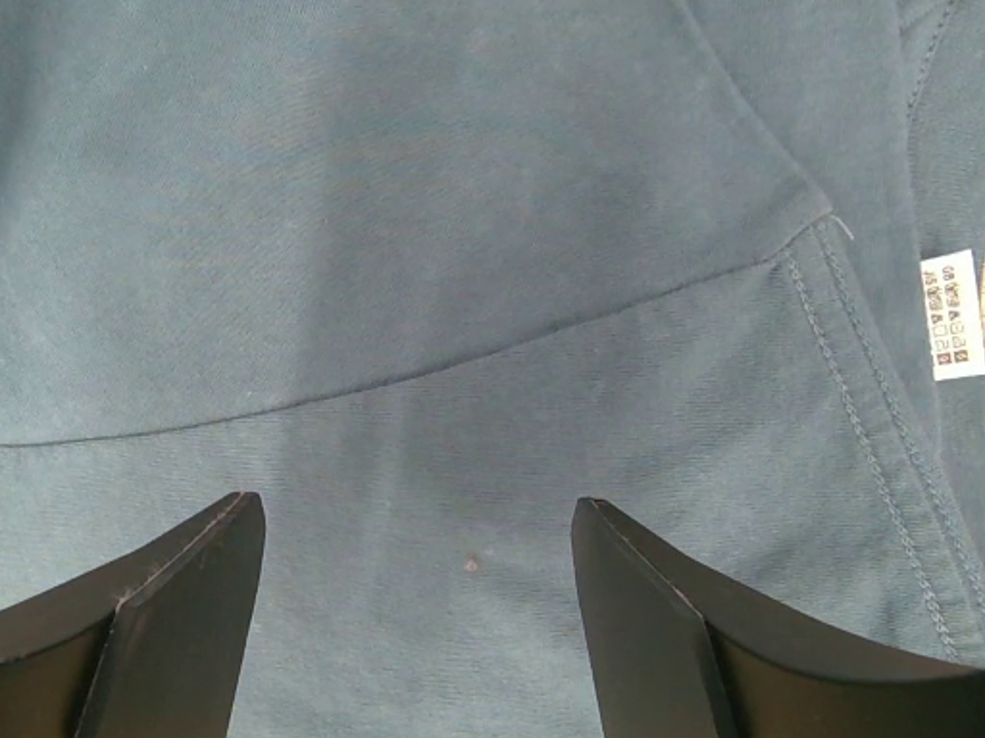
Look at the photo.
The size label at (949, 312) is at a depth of 16.3 cm.
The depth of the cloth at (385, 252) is 17.4 cm.
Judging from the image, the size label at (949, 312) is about 2.7 cm long.
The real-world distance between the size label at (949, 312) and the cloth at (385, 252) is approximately 12.5 cm.
